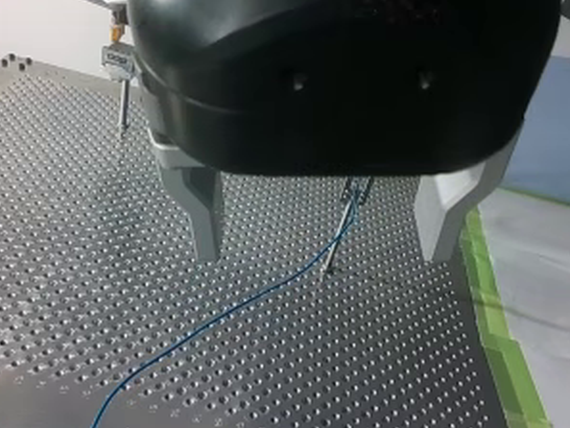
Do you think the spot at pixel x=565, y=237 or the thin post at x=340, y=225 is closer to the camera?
the thin post at x=340, y=225
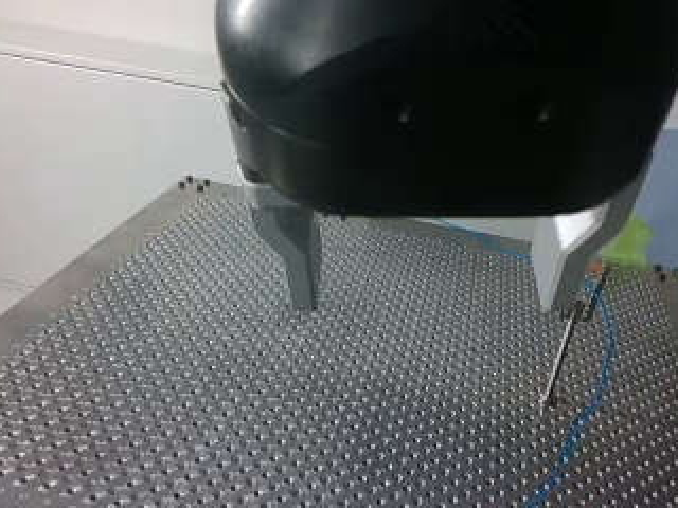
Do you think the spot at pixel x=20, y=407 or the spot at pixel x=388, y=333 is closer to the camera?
the spot at pixel x=20, y=407
